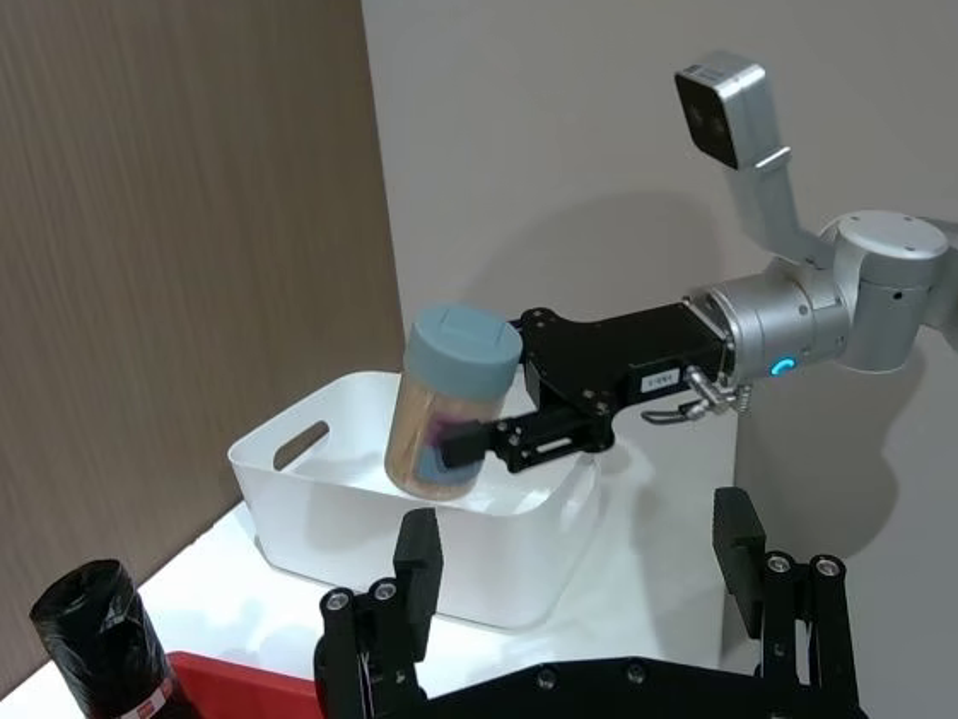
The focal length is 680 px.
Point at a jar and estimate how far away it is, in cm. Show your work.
Position in the image: (461, 359)
Endpoints: (418, 496), (475, 310)
Span in the image = √((475 - 418)² + (496 - 310)²) = 195 px
Physical span ≈ 9.0 cm
Depth = focal length × physical span / span in the image = 680 × 9.0 / 195 = 31.4 cm
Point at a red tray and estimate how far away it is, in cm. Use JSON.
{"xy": [222, 689], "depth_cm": 40.6}
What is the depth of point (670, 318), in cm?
35.7
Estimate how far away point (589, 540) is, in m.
0.624
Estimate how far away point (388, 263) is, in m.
0.954
